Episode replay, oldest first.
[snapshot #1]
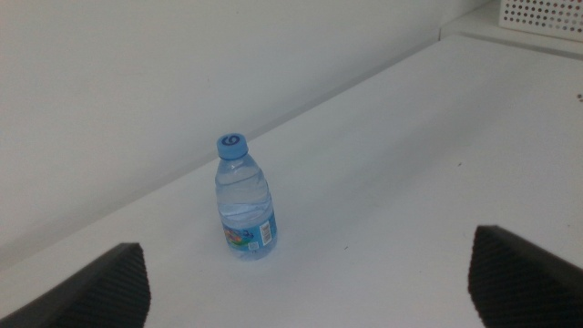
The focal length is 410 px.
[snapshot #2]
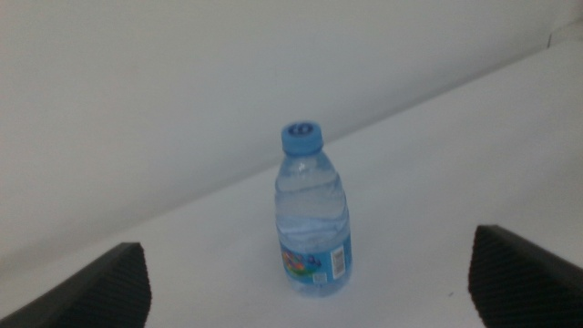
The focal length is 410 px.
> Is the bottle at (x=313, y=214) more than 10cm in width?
nope
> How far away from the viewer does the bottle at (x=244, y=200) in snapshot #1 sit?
45.9cm
